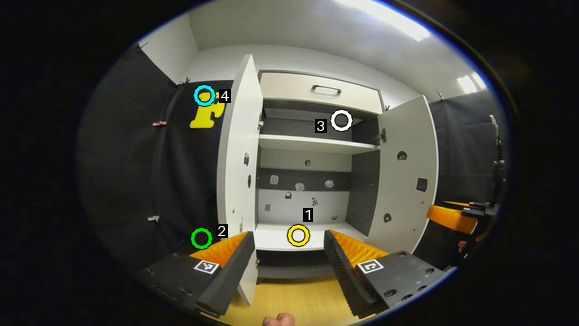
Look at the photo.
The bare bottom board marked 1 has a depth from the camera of 56 cm.
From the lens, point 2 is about 65 cm away.
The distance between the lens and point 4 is 68 cm.
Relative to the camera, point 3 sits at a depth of 62 cm.
